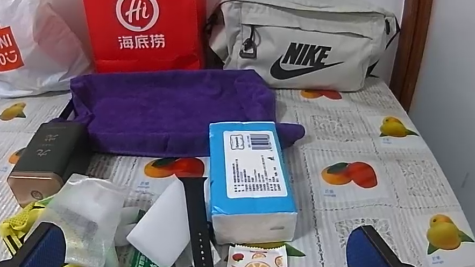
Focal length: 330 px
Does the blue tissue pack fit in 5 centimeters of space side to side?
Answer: no
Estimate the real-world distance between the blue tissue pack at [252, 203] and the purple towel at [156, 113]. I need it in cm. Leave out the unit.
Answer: 29.6
